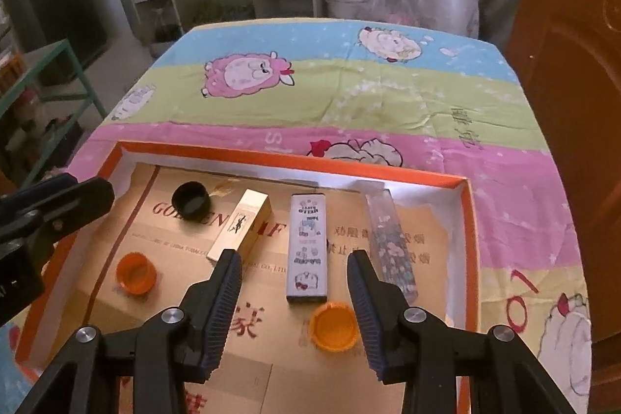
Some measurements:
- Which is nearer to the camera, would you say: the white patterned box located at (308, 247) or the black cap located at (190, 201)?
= white patterned box
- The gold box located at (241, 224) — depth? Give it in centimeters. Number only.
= 19.9
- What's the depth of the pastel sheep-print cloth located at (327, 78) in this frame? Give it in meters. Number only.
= 0.329
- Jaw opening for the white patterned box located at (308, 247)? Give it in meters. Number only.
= 0.025
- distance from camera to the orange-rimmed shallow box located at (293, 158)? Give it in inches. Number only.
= 8.6
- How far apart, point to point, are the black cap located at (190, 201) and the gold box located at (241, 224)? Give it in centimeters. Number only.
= 5.8
